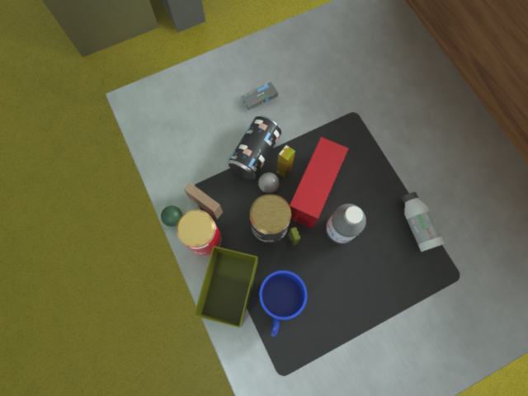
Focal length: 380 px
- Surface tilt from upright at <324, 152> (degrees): 90
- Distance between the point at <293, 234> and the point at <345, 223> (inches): 3.9
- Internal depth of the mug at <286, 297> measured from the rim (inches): 3.1
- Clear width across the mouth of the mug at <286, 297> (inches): 3.0
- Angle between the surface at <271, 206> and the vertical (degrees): 90
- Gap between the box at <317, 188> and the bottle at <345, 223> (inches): 0.9
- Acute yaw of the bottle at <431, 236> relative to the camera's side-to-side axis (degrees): 72
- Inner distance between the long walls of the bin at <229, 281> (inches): 3.1
